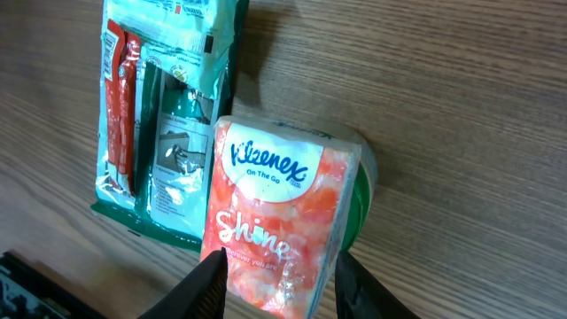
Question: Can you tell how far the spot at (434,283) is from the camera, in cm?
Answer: 19.6 centimetres

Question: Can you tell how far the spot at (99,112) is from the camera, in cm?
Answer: 29.0 centimetres

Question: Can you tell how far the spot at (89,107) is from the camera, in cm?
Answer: 29.5 centimetres

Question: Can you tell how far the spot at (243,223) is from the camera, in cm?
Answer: 11.1 centimetres

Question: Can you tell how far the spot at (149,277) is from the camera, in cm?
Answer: 30.7 centimetres

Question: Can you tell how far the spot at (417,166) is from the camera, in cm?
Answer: 18.7 centimetres

